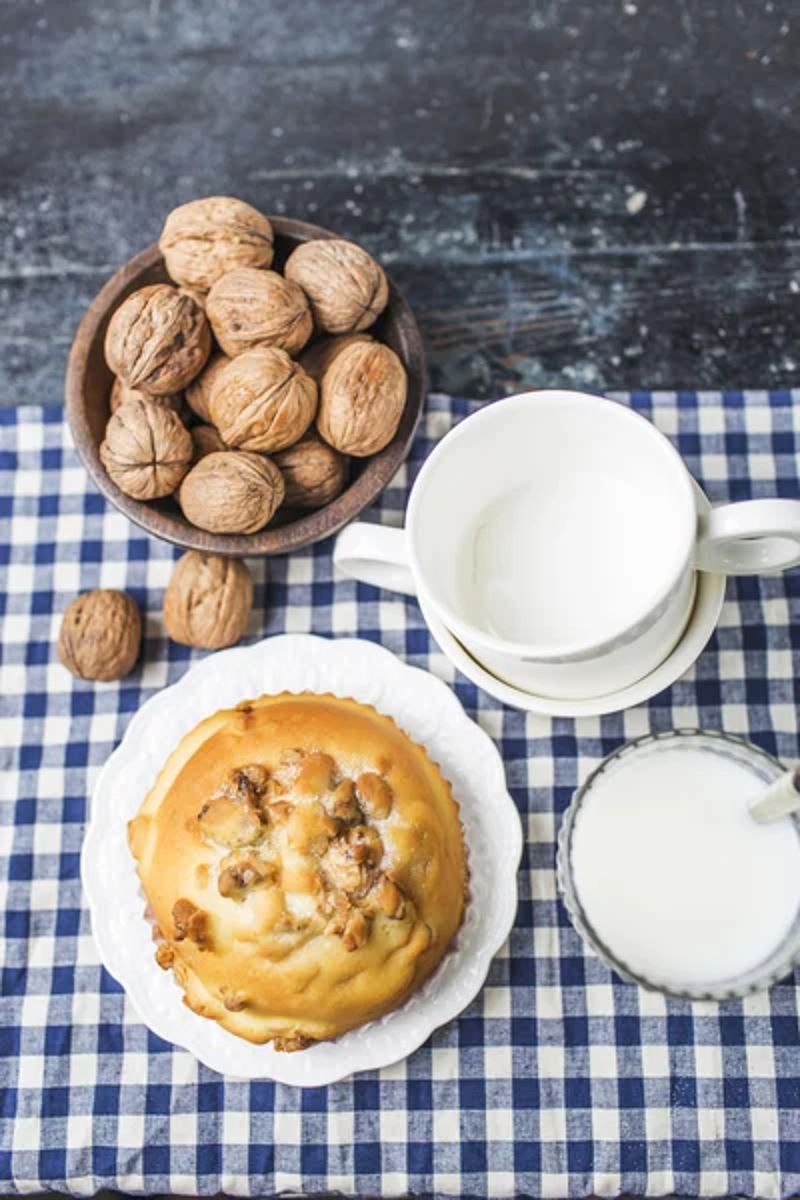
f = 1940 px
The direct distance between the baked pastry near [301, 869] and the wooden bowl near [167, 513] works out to 5.4 inches.
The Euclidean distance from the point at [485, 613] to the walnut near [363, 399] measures 3.4 inches.
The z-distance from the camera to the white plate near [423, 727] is 27.5 inches.
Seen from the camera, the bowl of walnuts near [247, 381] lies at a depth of 26.1 inches.
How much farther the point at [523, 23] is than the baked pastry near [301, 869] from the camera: 5.9 inches.
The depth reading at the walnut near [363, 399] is 26.2 inches.
